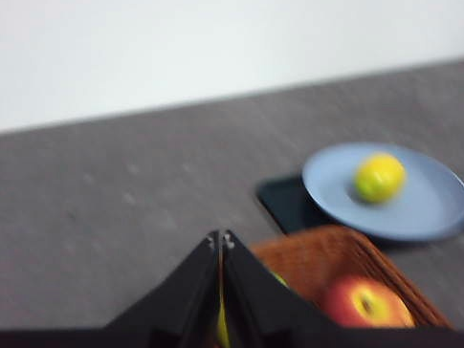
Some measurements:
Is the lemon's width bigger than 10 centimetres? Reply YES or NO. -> NO
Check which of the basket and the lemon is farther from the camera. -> the lemon
